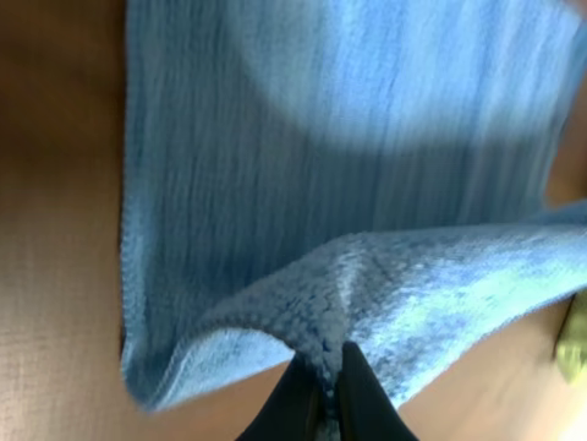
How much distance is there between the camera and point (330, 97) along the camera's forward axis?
0.152 meters

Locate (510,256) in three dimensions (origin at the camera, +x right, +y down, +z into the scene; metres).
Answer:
(0.106, 0.018, 0.185)

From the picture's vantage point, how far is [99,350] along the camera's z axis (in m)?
0.127

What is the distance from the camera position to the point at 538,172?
0.292 meters

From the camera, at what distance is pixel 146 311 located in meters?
0.131

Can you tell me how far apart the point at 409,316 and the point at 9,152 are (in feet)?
0.442

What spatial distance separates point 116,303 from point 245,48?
8.8cm

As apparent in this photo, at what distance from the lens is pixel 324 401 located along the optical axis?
7.3 cm

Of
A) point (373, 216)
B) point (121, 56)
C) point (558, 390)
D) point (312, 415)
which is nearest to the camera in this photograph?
point (312, 415)

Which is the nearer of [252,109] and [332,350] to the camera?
[332,350]

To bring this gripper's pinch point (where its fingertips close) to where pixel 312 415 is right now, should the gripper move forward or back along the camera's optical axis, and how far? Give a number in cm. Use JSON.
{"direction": "back", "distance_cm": 3.1}

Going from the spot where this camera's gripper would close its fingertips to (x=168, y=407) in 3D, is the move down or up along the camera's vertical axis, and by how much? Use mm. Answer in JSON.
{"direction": "down", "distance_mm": 34}

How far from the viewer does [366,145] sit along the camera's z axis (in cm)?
17.1

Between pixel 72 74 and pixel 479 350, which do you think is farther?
pixel 479 350

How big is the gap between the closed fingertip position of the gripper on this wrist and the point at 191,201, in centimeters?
6.7

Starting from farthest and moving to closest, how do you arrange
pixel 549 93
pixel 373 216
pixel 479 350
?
pixel 479 350, pixel 549 93, pixel 373 216

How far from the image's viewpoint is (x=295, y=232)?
160mm

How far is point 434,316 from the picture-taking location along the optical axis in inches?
6.35

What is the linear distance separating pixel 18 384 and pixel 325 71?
0.138 meters

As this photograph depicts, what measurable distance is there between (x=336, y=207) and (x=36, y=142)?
10.7 cm

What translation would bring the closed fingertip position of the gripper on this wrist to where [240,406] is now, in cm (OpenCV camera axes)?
(-2.9, 4.5, 7.6)

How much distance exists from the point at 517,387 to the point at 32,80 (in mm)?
523

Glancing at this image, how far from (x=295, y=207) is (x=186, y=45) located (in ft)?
0.224

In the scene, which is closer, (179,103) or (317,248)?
(179,103)

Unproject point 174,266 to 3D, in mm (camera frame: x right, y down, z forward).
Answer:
(-38, 15, 132)

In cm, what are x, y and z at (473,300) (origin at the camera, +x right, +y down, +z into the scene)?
(8.4, 3.7, 17.8)

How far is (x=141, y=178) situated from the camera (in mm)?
119
